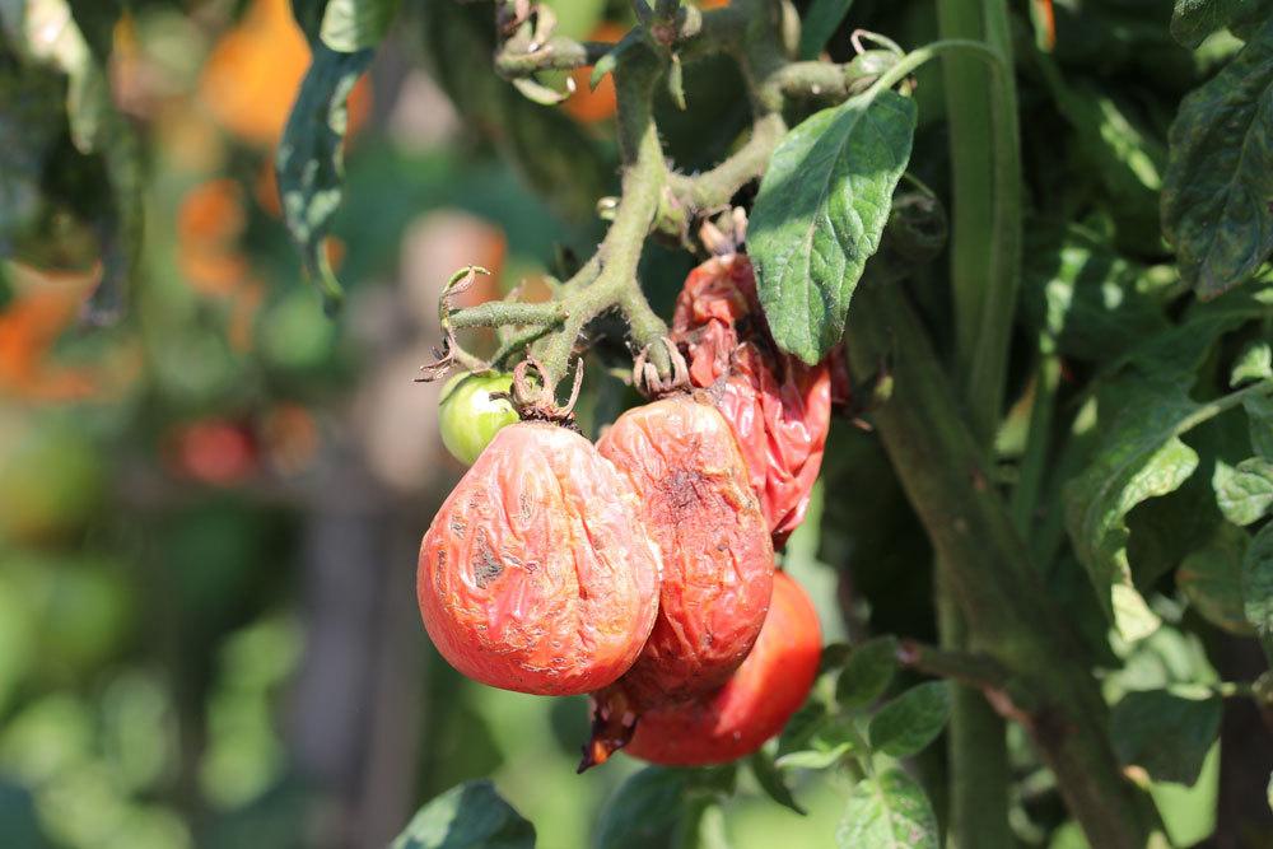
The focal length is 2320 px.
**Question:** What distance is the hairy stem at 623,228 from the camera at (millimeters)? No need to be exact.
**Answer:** Around 477 millimeters.

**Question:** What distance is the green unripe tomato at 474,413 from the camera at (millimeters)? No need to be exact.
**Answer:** Around 476 millimeters.

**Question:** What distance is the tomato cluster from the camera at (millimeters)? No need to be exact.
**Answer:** Around 464 millimeters.

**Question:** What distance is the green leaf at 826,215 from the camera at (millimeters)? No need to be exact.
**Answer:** Around 474 millimeters.

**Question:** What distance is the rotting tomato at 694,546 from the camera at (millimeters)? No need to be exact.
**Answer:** Around 467 millimeters.

